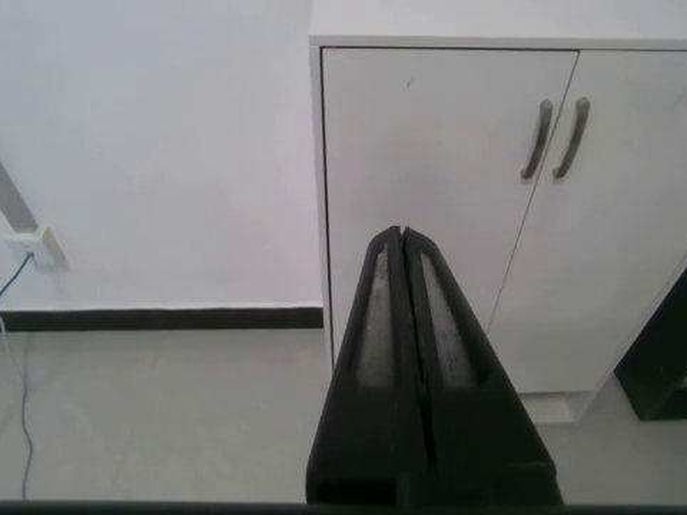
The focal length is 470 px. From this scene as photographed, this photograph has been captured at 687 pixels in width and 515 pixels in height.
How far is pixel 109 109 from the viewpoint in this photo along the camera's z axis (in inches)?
33.53

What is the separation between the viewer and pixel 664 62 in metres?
0.491

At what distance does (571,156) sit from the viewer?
563 mm

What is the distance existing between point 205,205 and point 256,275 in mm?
228

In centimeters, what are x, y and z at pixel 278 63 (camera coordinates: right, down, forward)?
(-10.9, -32.6, 79.8)

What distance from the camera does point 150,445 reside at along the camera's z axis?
1.059 m

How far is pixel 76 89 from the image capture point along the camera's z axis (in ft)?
2.714

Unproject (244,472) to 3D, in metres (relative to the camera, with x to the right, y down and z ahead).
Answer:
(-0.215, 0.467, 1.020)

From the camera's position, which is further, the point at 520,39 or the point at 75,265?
the point at 75,265

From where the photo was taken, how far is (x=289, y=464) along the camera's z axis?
1030 millimetres

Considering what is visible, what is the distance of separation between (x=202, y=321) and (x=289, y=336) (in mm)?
229

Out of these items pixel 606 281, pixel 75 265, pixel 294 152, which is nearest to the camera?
pixel 606 281

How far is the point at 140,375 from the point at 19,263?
1.231 feet

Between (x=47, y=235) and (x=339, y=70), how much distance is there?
850mm

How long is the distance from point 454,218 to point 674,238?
1.122 ft

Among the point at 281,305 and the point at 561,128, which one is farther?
the point at 281,305

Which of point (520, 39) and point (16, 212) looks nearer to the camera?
point (520, 39)

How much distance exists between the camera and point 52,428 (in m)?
1.087

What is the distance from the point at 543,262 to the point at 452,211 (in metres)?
0.187

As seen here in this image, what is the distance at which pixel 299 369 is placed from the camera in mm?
1184

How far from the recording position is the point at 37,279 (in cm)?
114.2

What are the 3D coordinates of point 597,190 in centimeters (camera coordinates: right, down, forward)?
(33.7, -8.8, 61.0)

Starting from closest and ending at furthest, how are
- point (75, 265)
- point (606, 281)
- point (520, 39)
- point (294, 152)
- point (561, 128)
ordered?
point (520, 39), point (561, 128), point (606, 281), point (294, 152), point (75, 265)
